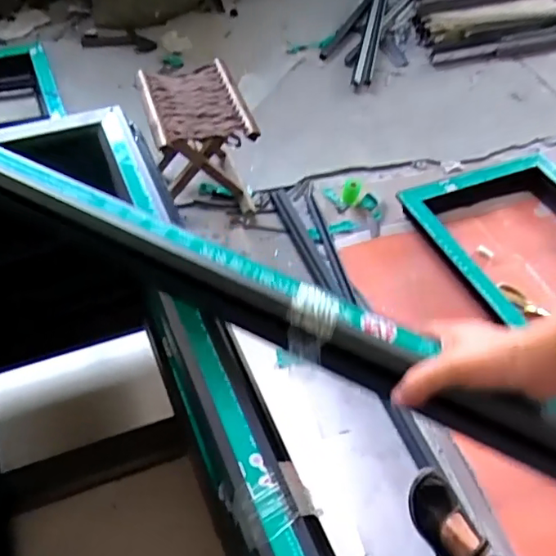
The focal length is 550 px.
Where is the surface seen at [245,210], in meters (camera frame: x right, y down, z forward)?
(-0.093, -0.185, 1.525)

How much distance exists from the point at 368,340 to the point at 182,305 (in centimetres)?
19.6

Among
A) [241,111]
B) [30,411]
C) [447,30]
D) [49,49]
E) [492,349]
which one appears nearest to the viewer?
[492,349]

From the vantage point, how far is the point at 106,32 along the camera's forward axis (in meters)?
1.991

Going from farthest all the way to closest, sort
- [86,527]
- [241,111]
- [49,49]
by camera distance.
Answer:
[49,49], [241,111], [86,527]

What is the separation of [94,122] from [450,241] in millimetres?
955

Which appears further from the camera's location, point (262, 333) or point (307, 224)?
point (307, 224)

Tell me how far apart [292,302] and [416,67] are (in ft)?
5.833

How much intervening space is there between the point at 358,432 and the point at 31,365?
68.3cm

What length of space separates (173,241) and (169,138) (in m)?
0.793

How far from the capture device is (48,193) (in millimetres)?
553

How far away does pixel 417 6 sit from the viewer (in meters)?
2.194

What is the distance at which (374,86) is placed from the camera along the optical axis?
194.7 cm

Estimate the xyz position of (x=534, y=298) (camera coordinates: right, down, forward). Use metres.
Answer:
(0.624, 0.051, 1.412)

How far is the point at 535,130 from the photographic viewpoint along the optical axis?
5.999 ft

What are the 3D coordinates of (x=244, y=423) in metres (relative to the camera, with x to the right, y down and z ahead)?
(-0.031, 0.132, 0.494)

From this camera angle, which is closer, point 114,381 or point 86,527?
point 86,527

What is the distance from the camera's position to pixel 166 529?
96.6 centimetres

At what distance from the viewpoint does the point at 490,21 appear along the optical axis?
2143 mm

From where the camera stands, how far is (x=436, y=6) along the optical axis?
223.5 centimetres

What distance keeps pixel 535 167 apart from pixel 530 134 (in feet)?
0.797

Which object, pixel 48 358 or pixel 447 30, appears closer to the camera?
pixel 48 358

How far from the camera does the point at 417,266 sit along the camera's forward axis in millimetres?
1468
